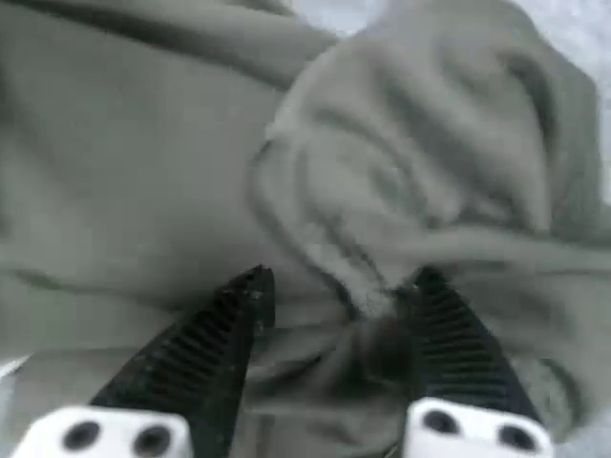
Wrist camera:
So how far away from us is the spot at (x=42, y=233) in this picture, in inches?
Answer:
5.1 in
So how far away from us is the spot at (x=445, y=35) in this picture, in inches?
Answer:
4.2 in
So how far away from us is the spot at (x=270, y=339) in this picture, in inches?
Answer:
5.4 in
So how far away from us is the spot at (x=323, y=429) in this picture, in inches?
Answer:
5.4 in
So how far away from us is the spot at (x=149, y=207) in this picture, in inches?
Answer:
5.1 in
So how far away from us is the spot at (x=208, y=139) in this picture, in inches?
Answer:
4.9 in
